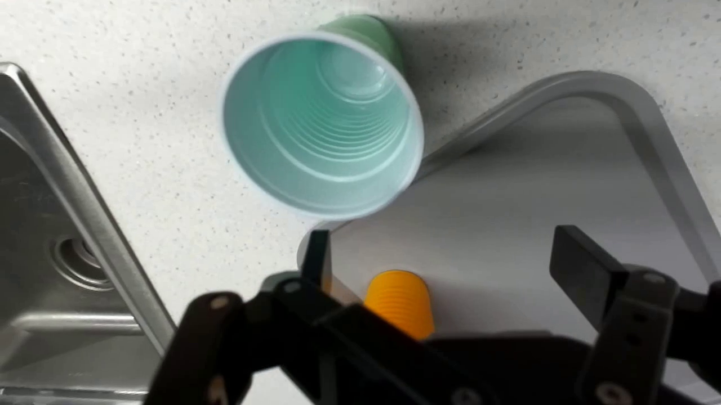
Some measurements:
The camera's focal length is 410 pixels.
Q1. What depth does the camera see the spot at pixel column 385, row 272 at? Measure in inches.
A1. 15.1 in

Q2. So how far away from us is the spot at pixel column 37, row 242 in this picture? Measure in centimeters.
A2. 60.8 cm

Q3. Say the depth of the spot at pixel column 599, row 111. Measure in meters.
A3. 0.278 m

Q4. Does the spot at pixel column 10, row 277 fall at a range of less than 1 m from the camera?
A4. Yes

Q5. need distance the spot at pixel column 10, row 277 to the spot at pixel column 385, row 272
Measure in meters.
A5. 0.631 m

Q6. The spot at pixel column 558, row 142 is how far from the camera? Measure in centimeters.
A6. 29.4 cm

